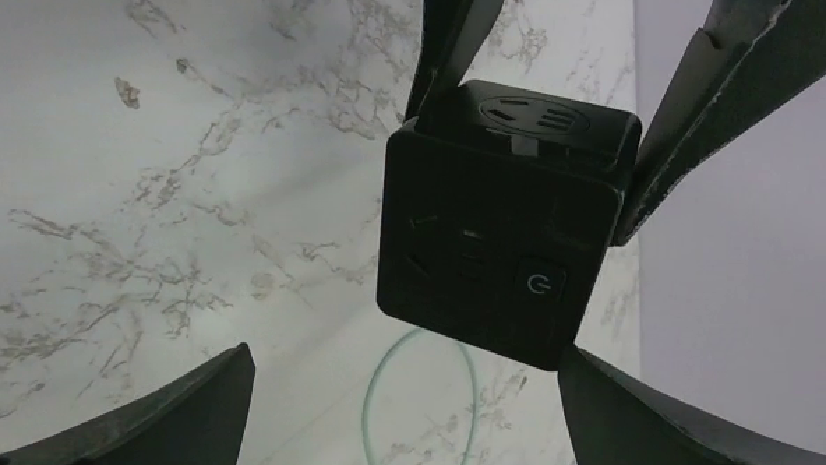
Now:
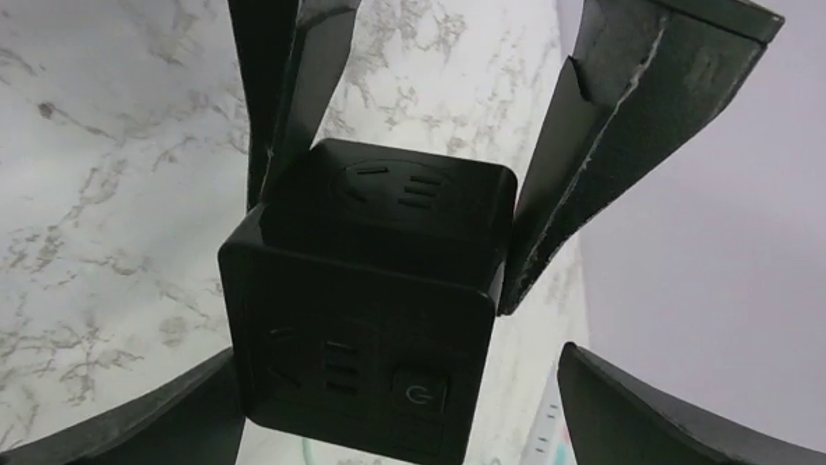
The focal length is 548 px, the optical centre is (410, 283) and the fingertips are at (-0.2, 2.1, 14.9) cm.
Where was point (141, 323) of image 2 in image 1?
[235, 272]
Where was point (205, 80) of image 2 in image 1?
[314, 58]
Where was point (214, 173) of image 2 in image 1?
[312, 144]
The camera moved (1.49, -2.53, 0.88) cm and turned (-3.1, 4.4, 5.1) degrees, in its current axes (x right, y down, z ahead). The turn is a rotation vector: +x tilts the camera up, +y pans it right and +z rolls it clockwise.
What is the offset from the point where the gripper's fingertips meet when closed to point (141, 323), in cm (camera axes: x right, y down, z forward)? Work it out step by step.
In image 1: (235, 272)
Lens distortion: small
Without the rotation = (235, 272) rotated by (3.1, -4.4, -5.1) degrees = (185, 260)
Parallax in y = 260 - 323 = -63 px
Pixels from centre = 260 - 283 = -23 px
Depth = (focal length * move down - pixels from centre * move ahead) / parallax = (548 * (-2.53) - (-23) * 0.88) / (-63) = (-1386.44 - (-20.24)) / (-63) = -1366.2 / (-63) = 21.7 cm
Right of the camera = (x - centre x) * depth / focal length = (141 - 410) * 21.7 / 548 = -10.7 cm
Down from the camera = (y - centre y) * depth / focal length = (323 - 283) * 21.7 / 548 = 1.6 cm
From the fingertips = (right, down, depth) - fingertips = (-10.7, 1.6, 21.7) - (-0.2, 2.1, 14.9) = (-10.5, -0.5, 6.8) cm
Between the fingers? no
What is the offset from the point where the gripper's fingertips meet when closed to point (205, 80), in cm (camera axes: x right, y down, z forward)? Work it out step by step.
In image 1: (314, 58)
Lens distortion: small
Without the rotation = (314, 58) rotated by (3.1, -4.4, -5.1) degrees = (245, 30)
Parallax in y = 30 - 80 = -50 px
Pixels from centre = 30 - 283 = -253 px
Depth = (focal length * move down - pixels from centre * move ahead) / parallax = (548 * (-2.53) - (-253) * 0.88) / (-50) = (-1386.44 - (-222.64)) / (-50) = -1163.8 / (-50) = 23.3 cm
Right of the camera = (x - centre x) * depth / focal length = (205 - 410) * 23.3 / 548 = -8.7 cm
Down from the camera = (y - centre y) * depth / focal length = (80 - 283) * 23.3 / 548 = -8.6 cm
From the fingertips = (right, down, depth) - fingertips = (-8.7, -8.6, 23.3) - (-0.2, 2.1, 14.9) = (-8.5, -10.7, 8.4) cm
Between the fingers? no
